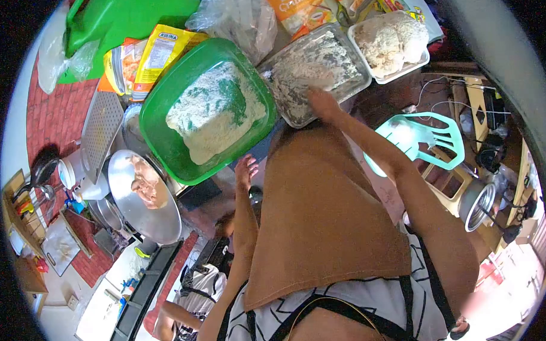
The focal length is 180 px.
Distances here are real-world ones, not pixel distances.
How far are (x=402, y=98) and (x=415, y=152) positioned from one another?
1.570 ft

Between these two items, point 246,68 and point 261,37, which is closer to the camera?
point 246,68

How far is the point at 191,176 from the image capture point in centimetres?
54.4

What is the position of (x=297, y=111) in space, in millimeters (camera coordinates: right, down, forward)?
(87, -212, 634)

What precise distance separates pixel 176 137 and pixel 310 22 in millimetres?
590

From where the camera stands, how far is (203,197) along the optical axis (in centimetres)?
174.8

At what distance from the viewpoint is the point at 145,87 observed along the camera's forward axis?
15.73 inches

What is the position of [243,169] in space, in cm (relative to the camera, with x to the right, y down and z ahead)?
(-10.7, -0.2, 66.1)

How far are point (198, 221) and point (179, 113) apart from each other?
63.50 inches

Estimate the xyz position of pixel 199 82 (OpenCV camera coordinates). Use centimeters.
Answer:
(-23.2, -27.6, 49.6)

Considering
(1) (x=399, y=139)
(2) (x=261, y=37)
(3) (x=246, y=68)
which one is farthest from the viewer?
(1) (x=399, y=139)

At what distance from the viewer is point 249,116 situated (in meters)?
0.532

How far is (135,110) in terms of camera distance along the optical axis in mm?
529

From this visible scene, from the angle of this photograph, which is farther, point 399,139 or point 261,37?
point 399,139

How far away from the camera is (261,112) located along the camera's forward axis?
1.710ft

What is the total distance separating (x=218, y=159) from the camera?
51.7 centimetres

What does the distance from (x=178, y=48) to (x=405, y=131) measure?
115.1 centimetres

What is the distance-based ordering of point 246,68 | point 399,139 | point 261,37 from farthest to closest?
point 399,139, point 261,37, point 246,68

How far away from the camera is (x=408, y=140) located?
911 millimetres

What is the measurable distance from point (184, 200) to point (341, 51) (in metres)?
1.864

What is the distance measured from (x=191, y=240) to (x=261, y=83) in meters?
1.909

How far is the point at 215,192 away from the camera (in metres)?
1.716
